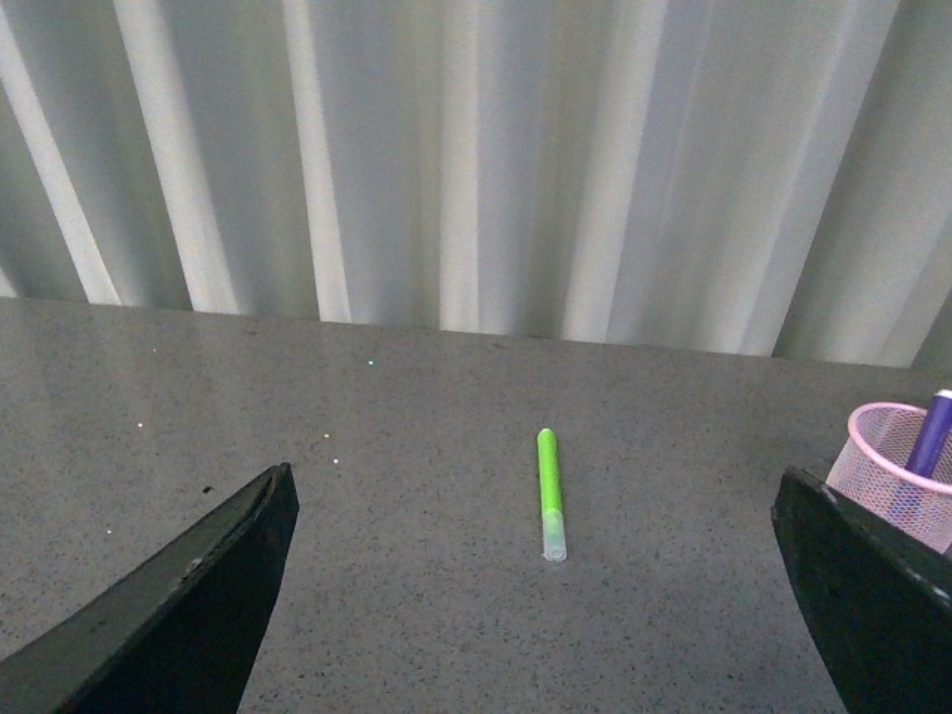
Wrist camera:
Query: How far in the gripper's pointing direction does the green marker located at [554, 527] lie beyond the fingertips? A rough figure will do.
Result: Approx. 24 cm.
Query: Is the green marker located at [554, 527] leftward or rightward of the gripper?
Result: Right.
